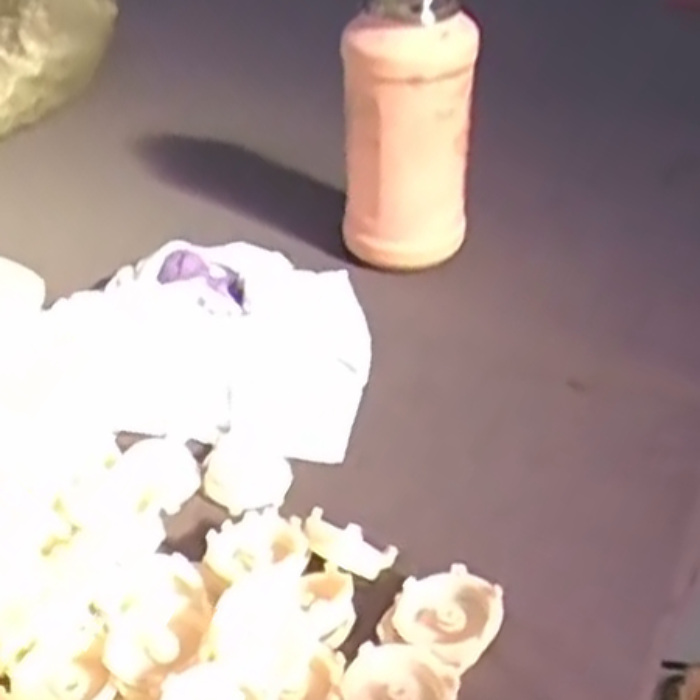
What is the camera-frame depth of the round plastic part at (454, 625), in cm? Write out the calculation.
Edges: (403, 584), (497, 635)
Physical size across the line of sight ~ 5.6 cm
Size in the image = sqrt((497 - 403)**2 + (635 - 584)**2) = 107 px
Focal length ~ 1060 px
Depth = focal length * physical size / size in the image = 1060 * 5.6 / 107 = 55.5 cm
